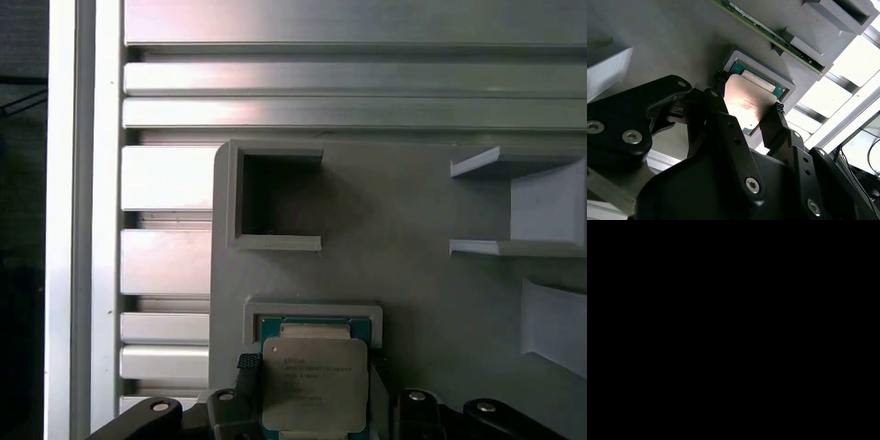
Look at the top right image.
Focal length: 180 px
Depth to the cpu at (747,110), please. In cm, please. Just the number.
14.7
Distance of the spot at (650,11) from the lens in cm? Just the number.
12.5
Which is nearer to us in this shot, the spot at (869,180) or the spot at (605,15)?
spot at (605,15)
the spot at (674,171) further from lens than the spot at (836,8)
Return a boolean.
False
